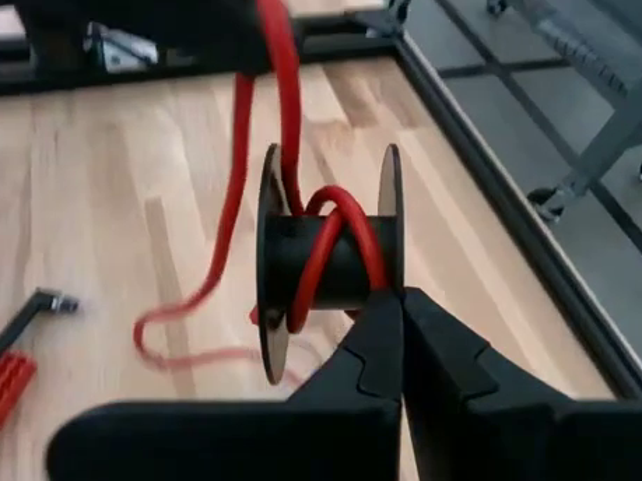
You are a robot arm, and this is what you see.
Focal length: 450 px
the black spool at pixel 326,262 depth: 5 inches
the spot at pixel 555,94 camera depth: 74 inches
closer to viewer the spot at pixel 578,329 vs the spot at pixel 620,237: the spot at pixel 578,329
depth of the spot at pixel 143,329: 14 inches
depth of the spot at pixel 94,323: 14 inches
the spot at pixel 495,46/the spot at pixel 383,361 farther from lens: the spot at pixel 495,46
